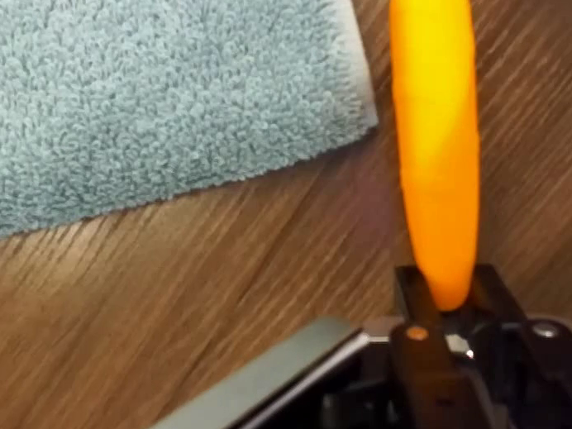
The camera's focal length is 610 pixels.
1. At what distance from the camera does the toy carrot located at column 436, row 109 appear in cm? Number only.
15.3
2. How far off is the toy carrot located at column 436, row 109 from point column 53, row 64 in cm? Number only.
10.5
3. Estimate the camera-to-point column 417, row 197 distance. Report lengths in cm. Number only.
16.0
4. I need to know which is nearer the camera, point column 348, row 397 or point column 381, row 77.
point column 348, row 397
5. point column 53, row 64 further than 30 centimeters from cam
no
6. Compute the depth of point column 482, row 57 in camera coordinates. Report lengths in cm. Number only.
18.3
